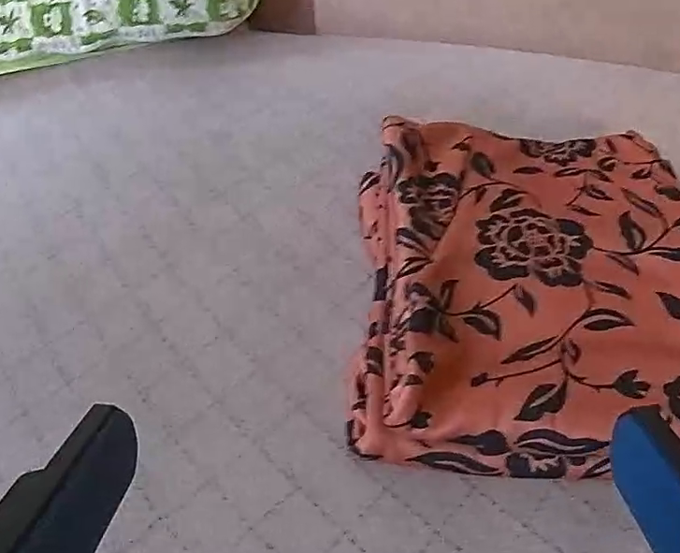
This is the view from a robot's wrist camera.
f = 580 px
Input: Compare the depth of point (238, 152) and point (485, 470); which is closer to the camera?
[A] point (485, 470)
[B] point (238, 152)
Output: [A]
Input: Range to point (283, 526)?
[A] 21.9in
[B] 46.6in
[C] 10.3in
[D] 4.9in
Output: [C]
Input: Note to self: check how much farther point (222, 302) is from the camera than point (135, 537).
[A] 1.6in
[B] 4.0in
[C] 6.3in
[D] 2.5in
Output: [B]
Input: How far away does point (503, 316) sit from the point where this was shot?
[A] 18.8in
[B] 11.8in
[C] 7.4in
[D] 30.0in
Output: [B]
